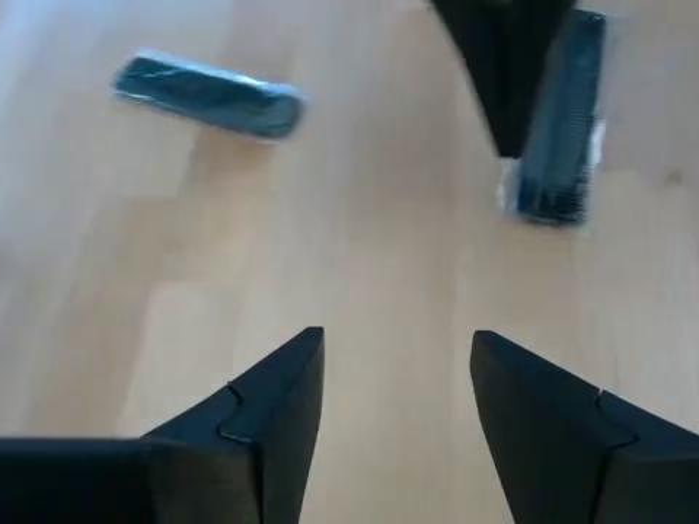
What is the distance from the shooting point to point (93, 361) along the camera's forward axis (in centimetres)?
21.4

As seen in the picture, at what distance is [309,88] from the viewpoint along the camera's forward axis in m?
0.258

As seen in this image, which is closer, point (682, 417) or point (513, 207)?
point (682, 417)

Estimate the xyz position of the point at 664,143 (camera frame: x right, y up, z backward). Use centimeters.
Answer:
(13.8, 5.2, -20.4)

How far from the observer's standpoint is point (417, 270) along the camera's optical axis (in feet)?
0.664

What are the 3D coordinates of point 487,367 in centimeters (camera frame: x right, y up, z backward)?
(2.8, -2.2, -9.5)

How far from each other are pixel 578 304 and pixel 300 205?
0.425 ft

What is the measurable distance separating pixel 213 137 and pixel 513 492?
0.751 feet

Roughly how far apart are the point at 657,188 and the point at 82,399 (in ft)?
0.870

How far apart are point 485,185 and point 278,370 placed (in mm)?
160

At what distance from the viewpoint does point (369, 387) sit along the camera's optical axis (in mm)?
186

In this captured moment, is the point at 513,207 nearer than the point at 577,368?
No

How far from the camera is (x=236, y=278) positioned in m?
0.218

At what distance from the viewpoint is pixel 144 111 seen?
0.276m

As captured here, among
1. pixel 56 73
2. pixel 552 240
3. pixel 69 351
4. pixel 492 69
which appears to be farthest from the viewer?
pixel 56 73

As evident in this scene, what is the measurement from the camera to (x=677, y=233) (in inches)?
7.36

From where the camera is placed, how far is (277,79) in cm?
26.5
